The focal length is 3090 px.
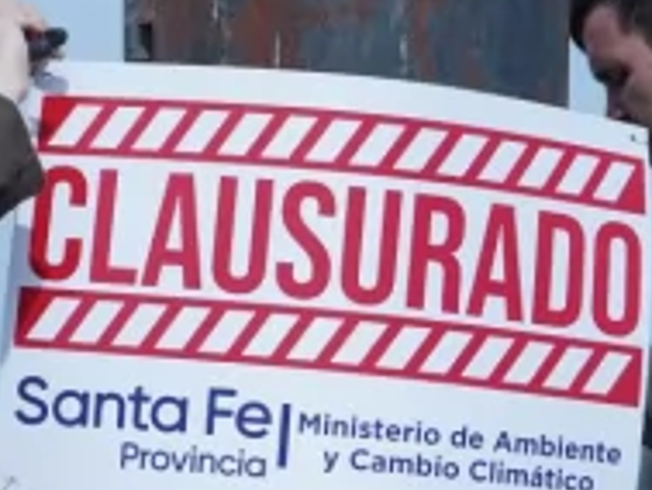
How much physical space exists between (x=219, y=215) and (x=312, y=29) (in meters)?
0.23

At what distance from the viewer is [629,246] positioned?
11.8 ft

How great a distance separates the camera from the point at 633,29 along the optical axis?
4.33 m

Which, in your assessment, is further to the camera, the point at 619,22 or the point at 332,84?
the point at 619,22

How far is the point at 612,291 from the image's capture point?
3.56m

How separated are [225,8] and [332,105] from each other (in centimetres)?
18

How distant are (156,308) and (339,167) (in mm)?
257

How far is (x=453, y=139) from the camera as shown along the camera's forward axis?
341cm

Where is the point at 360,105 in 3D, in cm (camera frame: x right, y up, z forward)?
(4, 15, 338)

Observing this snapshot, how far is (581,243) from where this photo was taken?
354 cm

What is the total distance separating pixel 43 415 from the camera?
3.48 metres

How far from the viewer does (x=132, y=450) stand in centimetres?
342

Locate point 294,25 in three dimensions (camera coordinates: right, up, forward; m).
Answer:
(-0.03, 0.24, 3.42)

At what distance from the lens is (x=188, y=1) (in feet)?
11.5

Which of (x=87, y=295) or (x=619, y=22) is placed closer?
(x=87, y=295)

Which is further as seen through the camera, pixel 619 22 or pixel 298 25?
pixel 619 22

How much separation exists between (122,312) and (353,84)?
364 mm

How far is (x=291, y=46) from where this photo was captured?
3424mm

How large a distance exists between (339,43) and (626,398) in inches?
21.5

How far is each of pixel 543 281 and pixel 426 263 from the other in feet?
0.54

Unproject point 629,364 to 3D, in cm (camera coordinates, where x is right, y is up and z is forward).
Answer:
(35, -14, 358)
